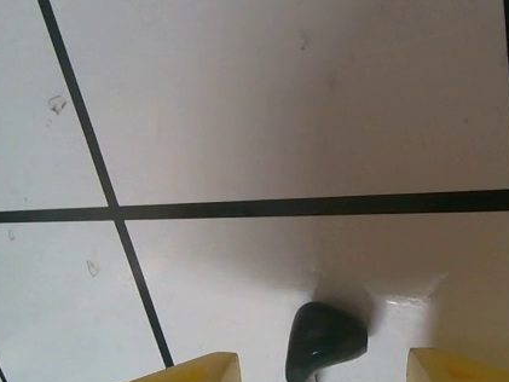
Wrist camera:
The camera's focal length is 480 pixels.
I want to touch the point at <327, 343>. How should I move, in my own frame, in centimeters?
0.1cm to the right; 0.2cm up; 0.7cm forward
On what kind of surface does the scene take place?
The scene takes place on a surface of pale, glossy tiles separated by dark grout lines.
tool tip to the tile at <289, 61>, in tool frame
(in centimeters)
0.6cm to the left; 5.6cm up; 2.2cm forward
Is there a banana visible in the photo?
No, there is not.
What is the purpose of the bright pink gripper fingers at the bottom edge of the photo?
The gripper fingers are yellow, not pink; they are for grasping objects.
